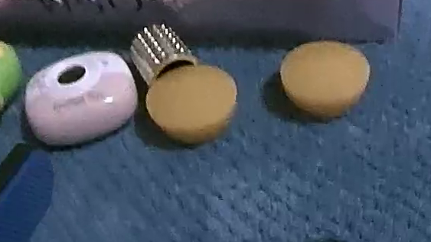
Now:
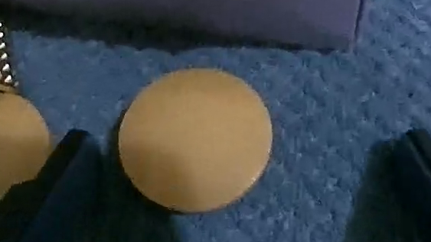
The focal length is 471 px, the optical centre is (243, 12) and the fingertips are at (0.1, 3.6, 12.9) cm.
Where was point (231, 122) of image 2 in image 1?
[346, 62]
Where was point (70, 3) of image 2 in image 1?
[224, 19]
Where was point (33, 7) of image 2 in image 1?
[190, 28]
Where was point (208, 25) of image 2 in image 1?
[313, 27]
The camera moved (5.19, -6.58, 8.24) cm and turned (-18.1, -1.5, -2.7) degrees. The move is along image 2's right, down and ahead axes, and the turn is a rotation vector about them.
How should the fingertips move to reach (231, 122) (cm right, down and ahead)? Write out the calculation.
Same point in image 1: (346, 62)
Lens distortion: small
With the camera's turn undone = (346, 62) rotated by (18.1, 1.5, 2.7) degrees = (362, -83)
Disparity in y = -83 − 122 = -205 px
Pixels from centre = -83 − 12 = -95 px
Depth = (focal length × move down − pixels from centre × move ahead) / disparity = (471 × (-6.58) − (-95) × 8.24) / (-205) = (-3099.18 − (-782.8)) / (-205) = -2316.38 / (-205) = 11.3 cm
Right of the camera = (x − centre x) × depth / focal length = (231 − 243) × 11.3 / 471 = -0.3 cm
Down from the camera = (y − centre y) × depth / focal length = (122 − 12) × 11.3 / 471 = 2.6 cm
Offset = (right, down, depth) − fingertips = (-0.3, 2.6, 11.3) − (0.1, 3.6, 12.9) = (-0.4, -1.0, -1.6) cm
Would closing now pinch that exact spot? maybe
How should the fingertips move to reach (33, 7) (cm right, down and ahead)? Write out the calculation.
Same point in image 1: (190, 28)
Lens distortion: too large to triangulate
Depth by eye ≈ 14.4 cm
Right of the camera ≈ -6.9 cm
Down from the camera ≈ -0.2 cm
Offset = (right, down, depth) − fingertips = (-6.9, -0.2, 14.4) − (0.1, 3.6, 12.9) = (-7.0, -3.8, 1.5) cm
Would closing now pinch that exact spot? no
